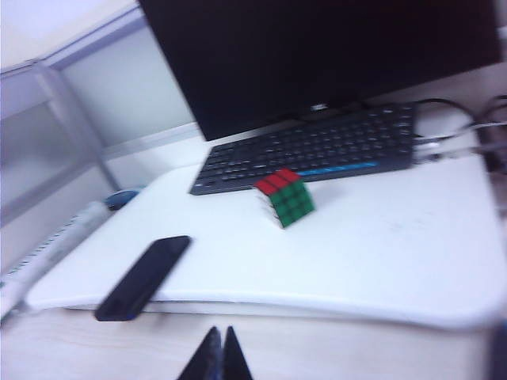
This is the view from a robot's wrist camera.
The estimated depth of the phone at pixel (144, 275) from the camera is 522 millimetres.
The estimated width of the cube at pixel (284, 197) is 56 millimetres.
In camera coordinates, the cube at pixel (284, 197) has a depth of 491 millimetres.
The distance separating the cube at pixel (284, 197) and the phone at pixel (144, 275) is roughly 233 millimetres.
